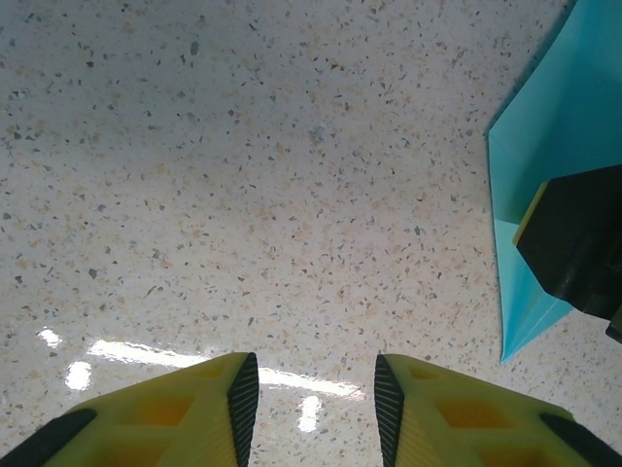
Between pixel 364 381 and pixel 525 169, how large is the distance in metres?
0.148

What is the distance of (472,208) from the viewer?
0.677 ft

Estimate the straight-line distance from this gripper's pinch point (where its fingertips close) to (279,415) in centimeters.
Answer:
12.2

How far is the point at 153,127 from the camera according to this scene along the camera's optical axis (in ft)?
0.524

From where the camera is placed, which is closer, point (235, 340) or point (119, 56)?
point (119, 56)

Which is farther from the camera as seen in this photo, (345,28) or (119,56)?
(345,28)

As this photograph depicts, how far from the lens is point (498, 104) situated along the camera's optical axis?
20.0 cm

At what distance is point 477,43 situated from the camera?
19.1 cm

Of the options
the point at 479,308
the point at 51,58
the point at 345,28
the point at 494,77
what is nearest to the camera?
the point at 51,58

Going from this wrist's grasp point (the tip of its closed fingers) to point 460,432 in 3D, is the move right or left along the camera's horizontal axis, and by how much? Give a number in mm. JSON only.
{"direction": "right", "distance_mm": 22}

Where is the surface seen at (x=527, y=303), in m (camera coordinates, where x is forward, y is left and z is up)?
(0.225, -0.129, -0.042)

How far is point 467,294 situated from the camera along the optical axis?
21.5cm

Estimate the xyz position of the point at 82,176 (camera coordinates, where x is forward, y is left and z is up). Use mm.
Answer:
(156, 95, 23)

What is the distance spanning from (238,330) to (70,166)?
0.102 m

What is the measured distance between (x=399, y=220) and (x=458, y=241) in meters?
0.038

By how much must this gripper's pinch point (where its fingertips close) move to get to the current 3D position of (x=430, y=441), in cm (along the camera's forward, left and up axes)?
(-3.8, -1.6, 0.4)

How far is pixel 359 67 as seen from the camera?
178mm

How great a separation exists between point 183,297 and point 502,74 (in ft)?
0.648

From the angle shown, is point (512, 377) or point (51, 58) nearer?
point (51, 58)

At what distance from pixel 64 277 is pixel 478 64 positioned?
0.726 ft

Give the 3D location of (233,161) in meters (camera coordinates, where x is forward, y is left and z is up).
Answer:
(0.170, 0.035, 0.032)

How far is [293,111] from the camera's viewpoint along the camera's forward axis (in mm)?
173

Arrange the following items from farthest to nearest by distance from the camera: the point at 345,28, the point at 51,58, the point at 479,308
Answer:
the point at 479,308, the point at 345,28, the point at 51,58

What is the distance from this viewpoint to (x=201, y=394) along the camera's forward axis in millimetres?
69

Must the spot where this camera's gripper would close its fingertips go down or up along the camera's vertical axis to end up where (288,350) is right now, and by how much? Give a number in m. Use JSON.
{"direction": "down", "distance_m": 0.026}

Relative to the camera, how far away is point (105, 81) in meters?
0.153

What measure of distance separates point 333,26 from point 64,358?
7.55 inches
